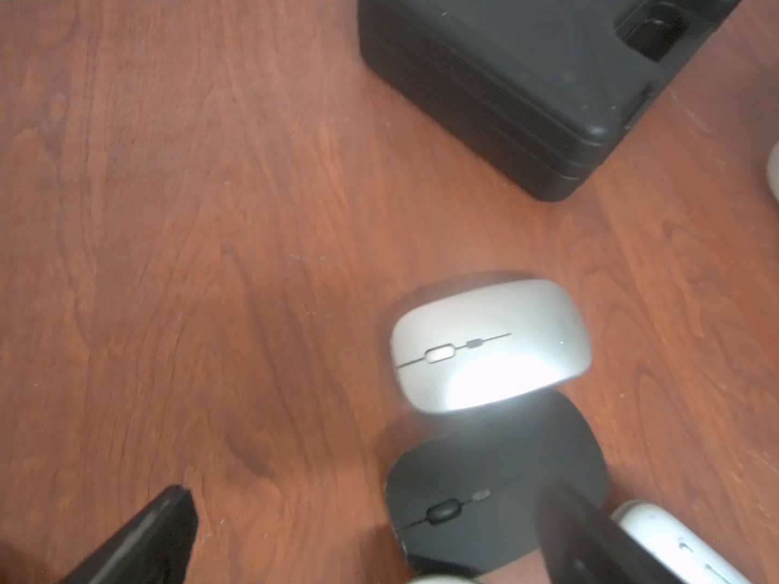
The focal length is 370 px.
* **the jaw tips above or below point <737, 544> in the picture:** Above.
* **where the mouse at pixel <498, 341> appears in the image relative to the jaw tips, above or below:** Above.
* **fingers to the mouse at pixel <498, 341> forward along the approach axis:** 3.7 inches.
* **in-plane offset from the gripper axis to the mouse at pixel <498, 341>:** 2.6 inches right, then 0.9 inches down.
